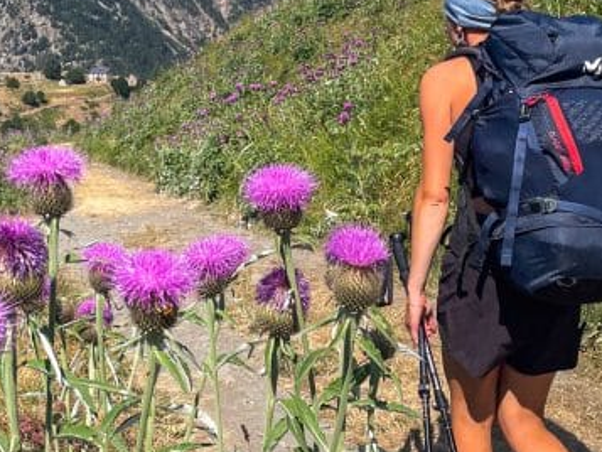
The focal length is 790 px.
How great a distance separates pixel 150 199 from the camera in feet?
42.8

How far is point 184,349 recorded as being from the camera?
7.29ft

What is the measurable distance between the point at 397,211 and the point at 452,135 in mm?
5366

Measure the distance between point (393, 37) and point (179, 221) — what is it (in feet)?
15.0

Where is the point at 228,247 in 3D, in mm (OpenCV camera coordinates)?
(-235, 67, 2539)

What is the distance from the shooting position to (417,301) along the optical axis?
3018 mm

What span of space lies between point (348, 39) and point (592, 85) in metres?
11.4

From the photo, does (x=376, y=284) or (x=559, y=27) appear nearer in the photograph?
(x=376, y=284)

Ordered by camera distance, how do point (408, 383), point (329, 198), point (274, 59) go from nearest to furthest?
1. point (408, 383)
2. point (329, 198)
3. point (274, 59)

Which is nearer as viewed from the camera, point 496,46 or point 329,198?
point 496,46

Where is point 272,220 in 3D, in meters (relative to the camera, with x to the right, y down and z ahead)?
(-0.09, -0.02, 2.48)

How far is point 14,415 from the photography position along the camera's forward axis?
5.59ft

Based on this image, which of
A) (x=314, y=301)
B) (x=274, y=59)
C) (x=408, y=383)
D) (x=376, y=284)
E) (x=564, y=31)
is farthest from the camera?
(x=274, y=59)

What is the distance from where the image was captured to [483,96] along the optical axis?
284 cm

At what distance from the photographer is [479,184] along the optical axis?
2878 millimetres

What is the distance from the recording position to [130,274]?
85.2 inches

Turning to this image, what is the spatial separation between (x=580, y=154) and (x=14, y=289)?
1849 mm

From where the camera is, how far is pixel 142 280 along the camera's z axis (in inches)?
84.1

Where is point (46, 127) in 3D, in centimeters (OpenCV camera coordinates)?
(-1157, -449, 3530)

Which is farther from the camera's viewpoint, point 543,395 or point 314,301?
point 314,301

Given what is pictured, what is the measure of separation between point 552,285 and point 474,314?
49 centimetres

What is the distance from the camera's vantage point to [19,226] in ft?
7.53

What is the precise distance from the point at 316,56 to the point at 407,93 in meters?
5.68
